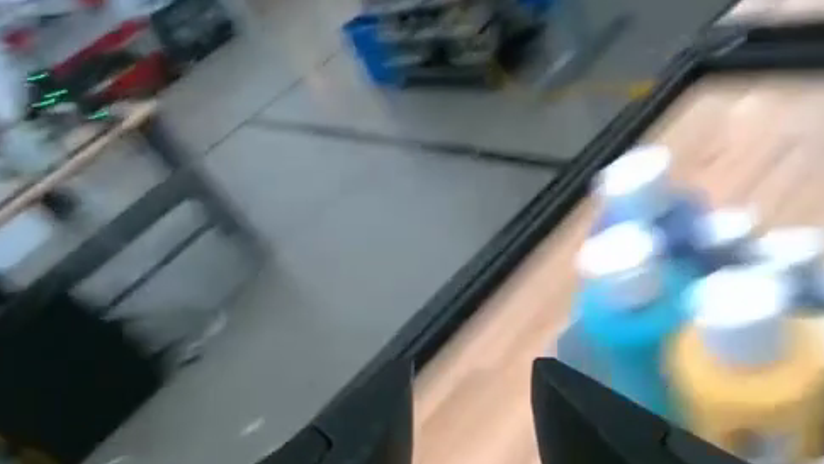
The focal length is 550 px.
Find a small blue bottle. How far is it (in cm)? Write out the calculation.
Position in the image: (631, 305)
Opposite edges: (578, 310), (681, 323)
Span in the image = √((681 − 578)² + (323 − 310)²) = 104 px
True span ≈ 4.1 cm
Depth = focal length × true span / span in the image = 550 × 4.1 / 104 = 21.7 cm
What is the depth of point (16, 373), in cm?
191.1
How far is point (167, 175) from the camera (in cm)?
248.6
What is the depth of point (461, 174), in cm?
244.3
